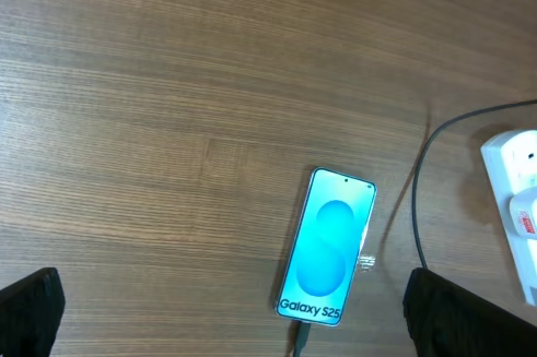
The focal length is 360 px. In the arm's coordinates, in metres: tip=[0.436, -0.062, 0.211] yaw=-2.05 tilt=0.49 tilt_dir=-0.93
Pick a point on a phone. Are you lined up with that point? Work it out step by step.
Phone: pixel (338, 205)
Where the gripper would land: (178, 194)
Offset right in the image ≈ 0.152 m
Offset up in the image ≈ -0.012 m
Image right, in the arm's axes = (cos(yaw), sin(yaw)) = (cos(-2.05), sin(-2.05)) = (-0.461, -0.887)
Image up, in the arm's axes = (-sin(yaw), cos(yaw)) = (0.887, -0.461)
Move = offset right · image right + offset up · image up = 0.152 · (-0.461, -0.887) + (-0.012) · (0.887, -0.461) = (-0.081, -0.129) m
Target = tip + move = (0.436, -0.062) + (-0.081, -0.129) = (0.355, -0.191) m
Distance to move = √((-0.081)² + (-0.129)²) = 0.152 m
Lined up (within 0.02 m)? 0.152 ≥ 0.02, so no
